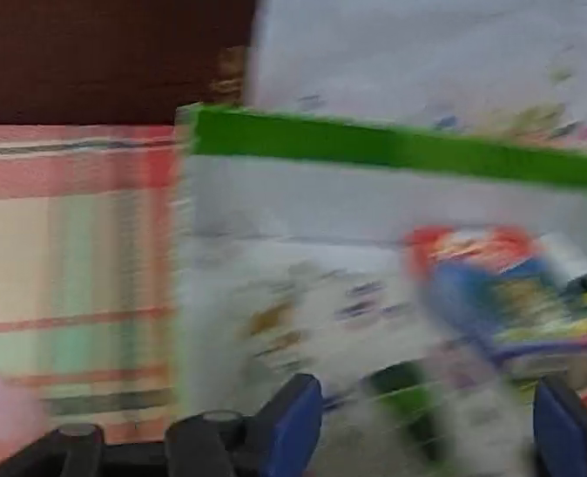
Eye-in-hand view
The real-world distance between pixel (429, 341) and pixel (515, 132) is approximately 27.5 cm.
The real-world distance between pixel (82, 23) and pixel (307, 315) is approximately 20.9 cm.
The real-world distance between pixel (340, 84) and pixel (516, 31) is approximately 11.6 cm.
